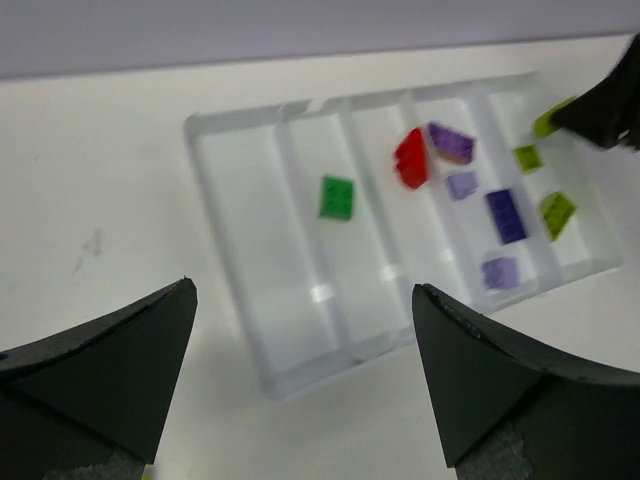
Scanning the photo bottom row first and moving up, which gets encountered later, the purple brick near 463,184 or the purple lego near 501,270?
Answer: the purple brick
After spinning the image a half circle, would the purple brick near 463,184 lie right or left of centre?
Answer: left
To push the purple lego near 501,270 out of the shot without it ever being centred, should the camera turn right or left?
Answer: left
